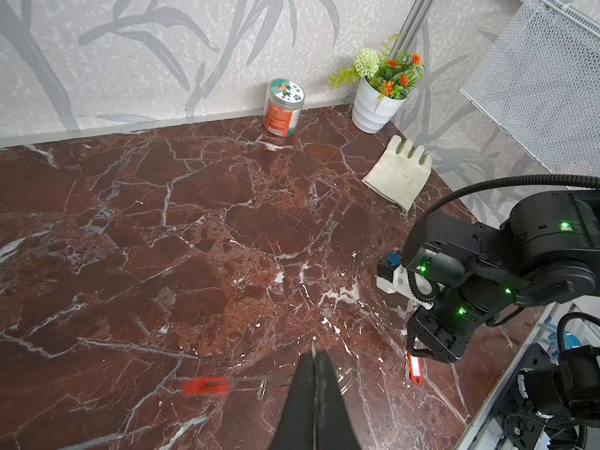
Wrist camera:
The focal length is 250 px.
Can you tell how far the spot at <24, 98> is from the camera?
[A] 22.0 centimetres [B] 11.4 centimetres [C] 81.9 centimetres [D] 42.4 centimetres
[D]
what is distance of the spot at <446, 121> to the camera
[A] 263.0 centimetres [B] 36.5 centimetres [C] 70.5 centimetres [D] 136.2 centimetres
[C]
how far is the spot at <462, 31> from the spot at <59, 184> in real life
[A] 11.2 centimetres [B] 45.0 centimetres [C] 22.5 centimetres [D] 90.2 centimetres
[D]
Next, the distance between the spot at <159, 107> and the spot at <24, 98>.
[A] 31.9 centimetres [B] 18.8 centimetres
[B]
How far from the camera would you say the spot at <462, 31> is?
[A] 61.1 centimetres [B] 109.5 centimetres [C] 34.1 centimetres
[A]
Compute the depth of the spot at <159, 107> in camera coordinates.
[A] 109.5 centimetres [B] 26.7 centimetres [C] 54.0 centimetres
[C]
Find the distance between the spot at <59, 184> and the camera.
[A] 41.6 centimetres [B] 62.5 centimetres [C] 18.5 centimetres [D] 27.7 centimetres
[A]
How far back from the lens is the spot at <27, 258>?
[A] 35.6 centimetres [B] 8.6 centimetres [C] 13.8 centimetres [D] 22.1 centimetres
[A]
